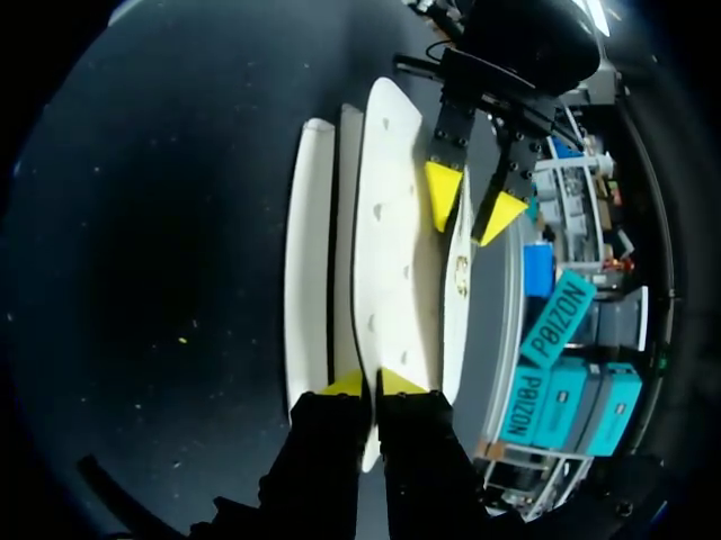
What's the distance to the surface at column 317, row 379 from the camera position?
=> Depth: 13.1 centimeters.
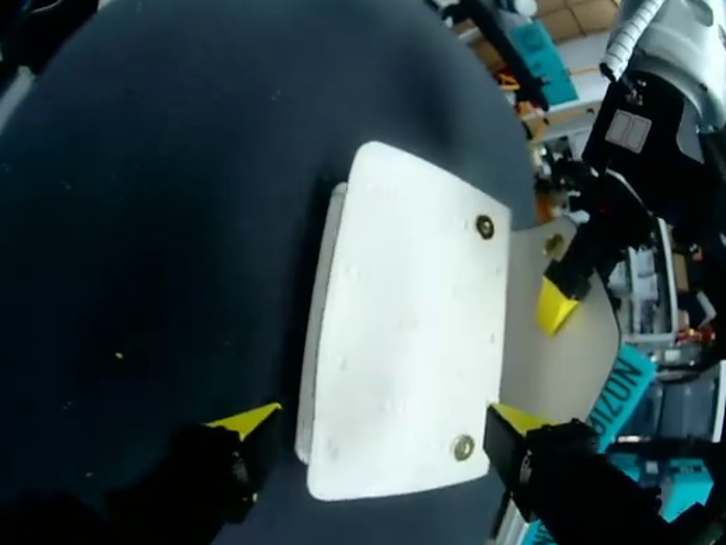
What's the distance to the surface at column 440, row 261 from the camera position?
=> Depth: 16.8 centimeters.
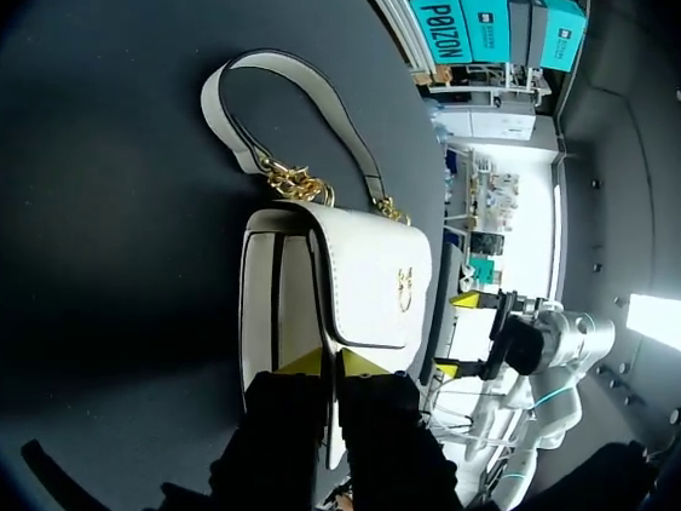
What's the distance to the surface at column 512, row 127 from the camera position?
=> Depth: 343.2 centimeters.
